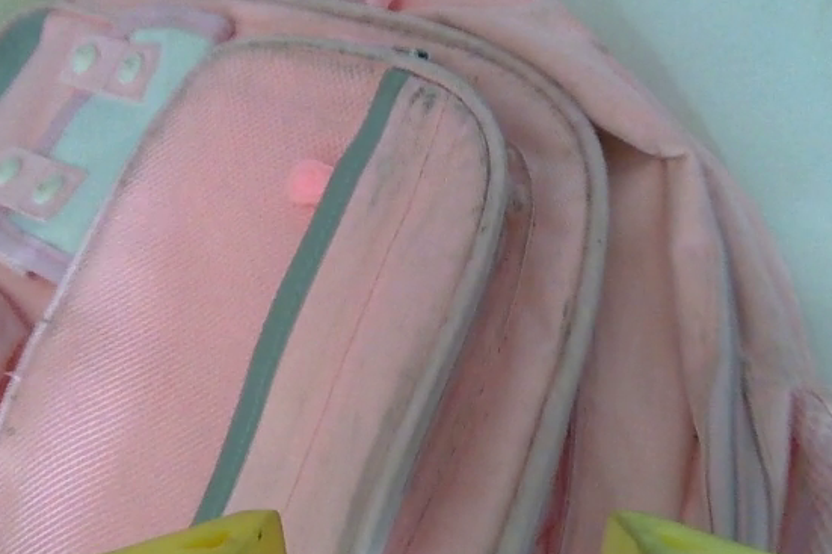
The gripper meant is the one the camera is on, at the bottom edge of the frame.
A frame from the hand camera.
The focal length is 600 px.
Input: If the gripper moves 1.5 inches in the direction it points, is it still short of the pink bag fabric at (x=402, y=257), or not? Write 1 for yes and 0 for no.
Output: 1
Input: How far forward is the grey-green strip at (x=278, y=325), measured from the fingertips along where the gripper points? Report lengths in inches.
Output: 3.1
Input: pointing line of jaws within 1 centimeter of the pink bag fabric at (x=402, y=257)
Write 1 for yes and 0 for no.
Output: 0
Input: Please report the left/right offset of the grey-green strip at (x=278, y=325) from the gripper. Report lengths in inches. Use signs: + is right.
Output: -1.8
